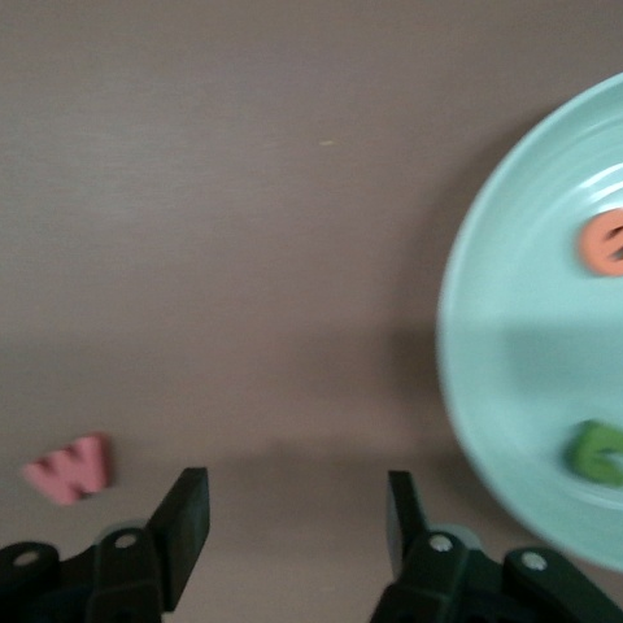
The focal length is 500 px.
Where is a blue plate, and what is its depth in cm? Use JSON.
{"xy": [553, 344], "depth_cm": 20.8}
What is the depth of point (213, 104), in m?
0.207
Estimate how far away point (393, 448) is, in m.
0.221
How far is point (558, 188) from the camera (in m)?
0.198
